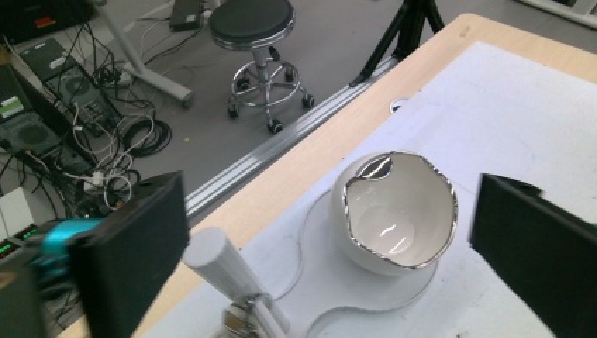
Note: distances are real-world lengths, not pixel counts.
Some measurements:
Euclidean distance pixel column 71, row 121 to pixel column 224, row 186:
0.69 m.
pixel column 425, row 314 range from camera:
0.33 m.
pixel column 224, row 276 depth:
0.14 m.
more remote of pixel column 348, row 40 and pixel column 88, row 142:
Pixel column 348, row 40.
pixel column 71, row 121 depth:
1.24 m.
